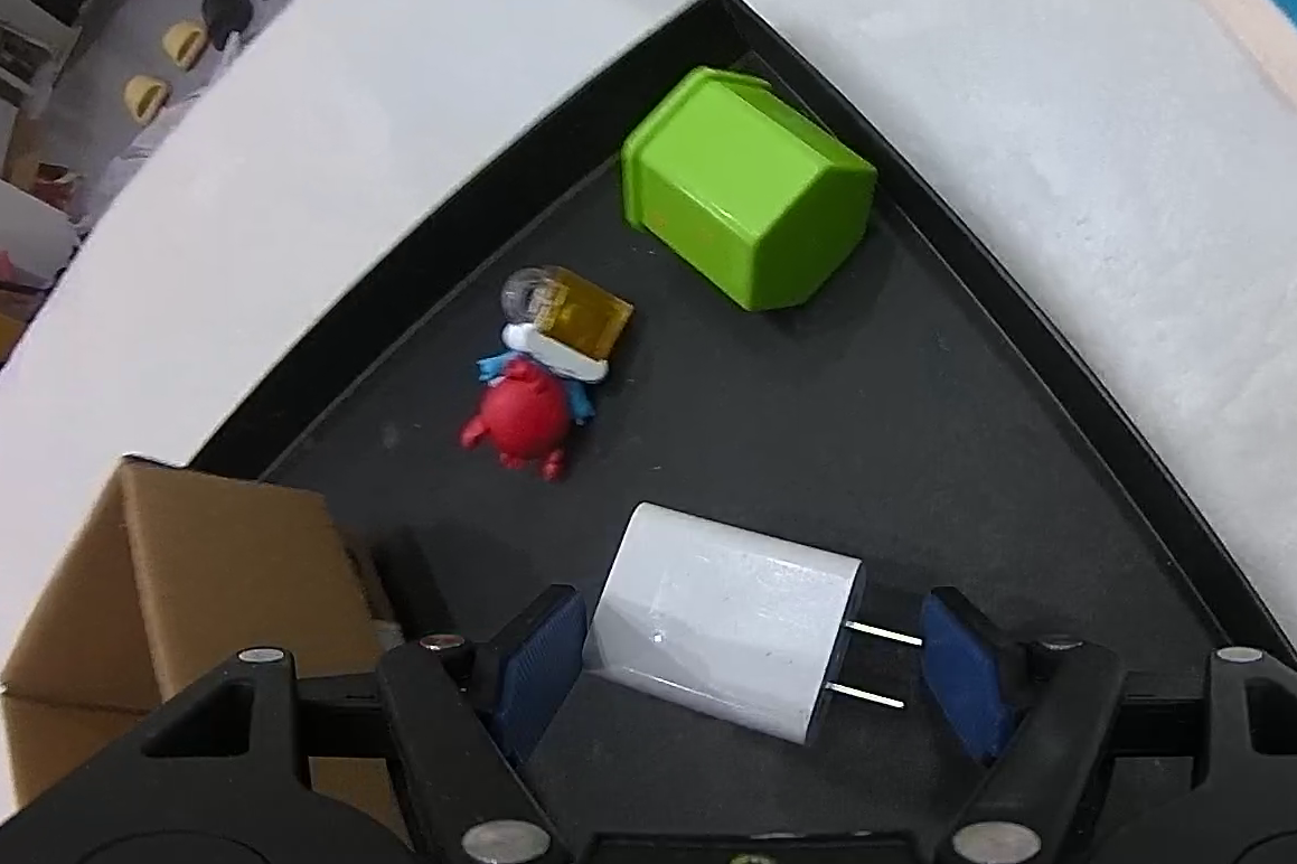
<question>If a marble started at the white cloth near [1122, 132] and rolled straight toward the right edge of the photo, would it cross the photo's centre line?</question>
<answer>no</answer>
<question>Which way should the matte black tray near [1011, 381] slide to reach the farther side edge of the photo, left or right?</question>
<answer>left</answer>
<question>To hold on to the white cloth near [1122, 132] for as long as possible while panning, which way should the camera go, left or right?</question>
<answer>right</answer>
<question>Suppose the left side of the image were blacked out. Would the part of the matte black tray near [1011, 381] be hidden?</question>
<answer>no</answer>
